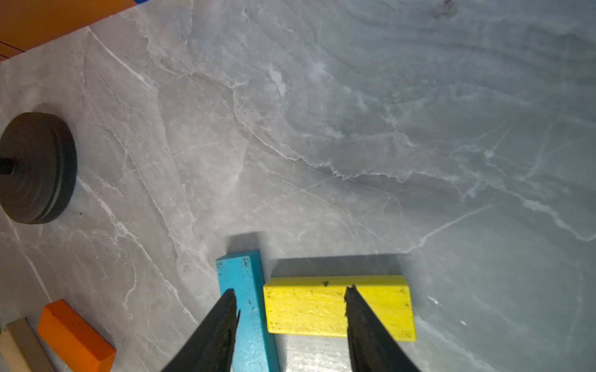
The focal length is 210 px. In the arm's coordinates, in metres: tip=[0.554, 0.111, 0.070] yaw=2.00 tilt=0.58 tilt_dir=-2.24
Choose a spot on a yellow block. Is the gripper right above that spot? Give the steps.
Yellow block: at (305, 305)
Going straight down, the gripper lands at: (315, 263)
Offset right in the picture: about -0.003 m
Offset up in the picture: about -0.022 m
Picture right, in the arm's axes = (cos(yaw), sin(yaw)) = (cos(2.00), sin(2.00)) = (-0.416, 0.909)
Picture up, in the arm's axes = (-sin(yaw), cos(yaw)) = (-0.909, -0.416)
Move = offset right * picture right + offset up * picture up = -0.003 * (-0.416, 0.909) + (-0.022) * (-0.909, -0.416) = (0.021, 0.006) m
New position = tip + move = (0.554, 0.111) + (0.021, 0.006) = (0.575, 0.117) m
Length of the move = sqrt(0.021^2 + 0.006^2) = 0.022 m
Lined up (within 0.02 m)? 0.022 >= 0.02, so no
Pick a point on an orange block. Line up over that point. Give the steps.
Orange block: at (88, 354)
Going straight down, the gripper lands at: (315, 263)
Offset right in the picture: about -0.204 m
Offset up in the picture: about -0.092 m
Picture right, in the arm's axes = (cos(yaw), sin(yaw)) = (cos(2.00), sin(2.00)) = (-0.416, 0.909)
Picture up, in the arm's axes = (-sin(yaw), cos(yaw)) = (-0.909, -0.416)
Move = offset right * picture right + offset up * picture up = -0.204 * (-0.416, 0.909) + (-0.092) * (-0.909, -0.416) = (0.168, -0.147) m
New position = tip + move = (0.554, 0.111) + (0.168, -0.147) = (0.722, -0.036) m
Length of the move = sqrt(0.168^2 + (-0.147)^2) = 0.223 m
Lined up already (within 0.02 m)? 0.223 >= 0.02, so no
